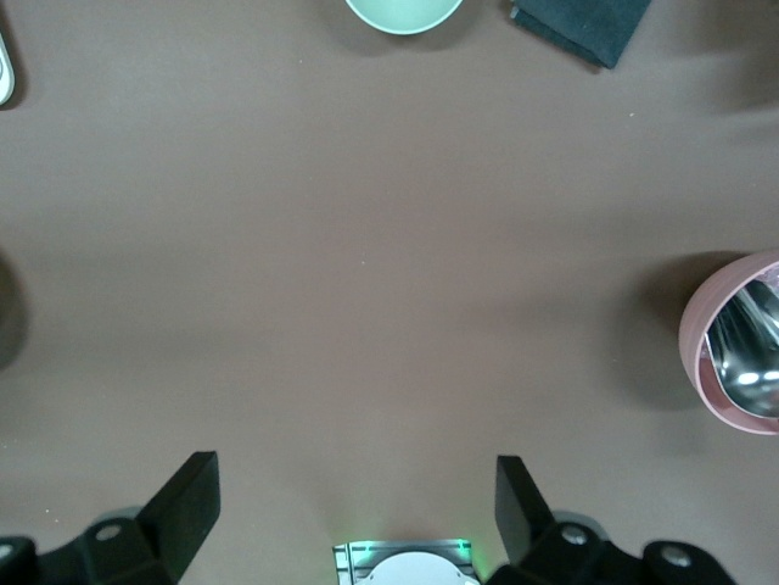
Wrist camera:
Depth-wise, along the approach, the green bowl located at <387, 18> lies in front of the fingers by 296 millimeters.
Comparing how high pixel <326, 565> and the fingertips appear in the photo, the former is lower.
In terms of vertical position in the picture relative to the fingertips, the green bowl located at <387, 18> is further up.
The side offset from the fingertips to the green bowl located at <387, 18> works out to 9 millimeters right.
